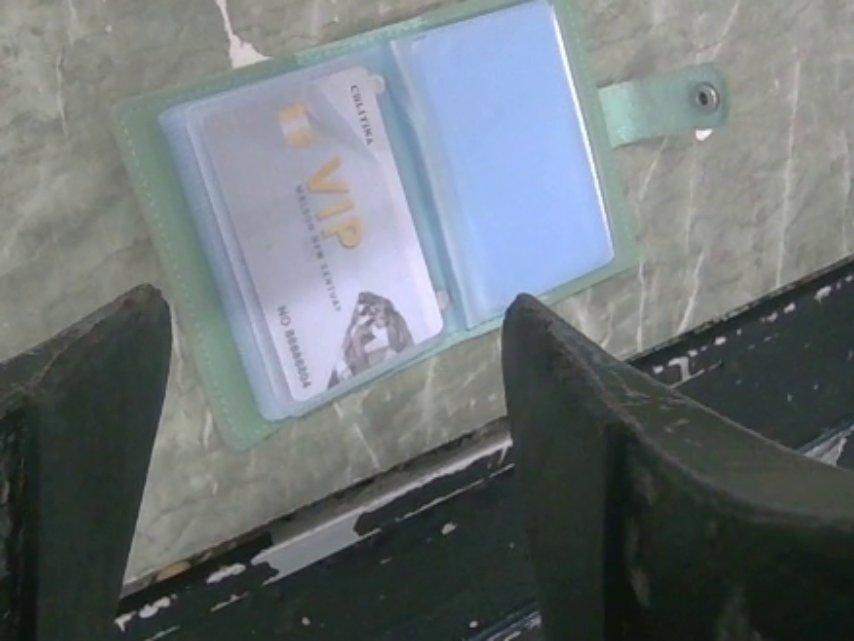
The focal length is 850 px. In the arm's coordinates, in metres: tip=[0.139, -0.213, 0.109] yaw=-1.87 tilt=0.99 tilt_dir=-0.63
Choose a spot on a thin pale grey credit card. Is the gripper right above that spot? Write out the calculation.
Thin pale grey credit card: pixel (316, 203)
Where the gripper would land: (192, 276)
Error right in the picture: about 0.031 m
Error up in the picture: about 0.021 m
Picture right, in the arm's axes = (cos(yaw), sin(yaw)) = (cos(-1.87), sin(-1.87)) = (-0.295, -0.956)
Picture up, in the arm's axes = (-sin(yaw), cos(yaw)) = (0.956, -0.295)
Move = error right * picture right + error up * picture up = 0.031 * (-0.295, -0.956) + 0.021 * (0.956, -0.295) = (0.011, -0.036) m
Goal = tip + move = (0.139, -0.213) + (0.011, -0.036) = (0.150, -0.249) m
Distance to move = sqrt(0.011^2 + (-0.036)^2) = 0.038 m
Lined up (within 0.02 m)? 0.038 >= 0.02, so no
